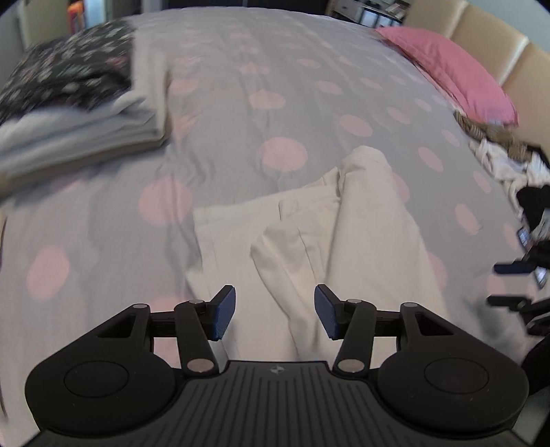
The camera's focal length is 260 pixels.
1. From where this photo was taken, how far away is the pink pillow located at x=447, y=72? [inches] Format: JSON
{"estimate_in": 29.0}
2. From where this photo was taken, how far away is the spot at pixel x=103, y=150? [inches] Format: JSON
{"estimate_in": 10.6}
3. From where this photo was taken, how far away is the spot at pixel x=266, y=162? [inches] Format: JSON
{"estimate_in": 13.5}
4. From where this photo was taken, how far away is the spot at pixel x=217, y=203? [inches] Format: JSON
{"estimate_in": 11.6}
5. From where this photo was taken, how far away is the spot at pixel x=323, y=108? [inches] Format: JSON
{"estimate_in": 17.8}
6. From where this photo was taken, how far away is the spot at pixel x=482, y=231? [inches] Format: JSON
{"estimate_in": 14.5}
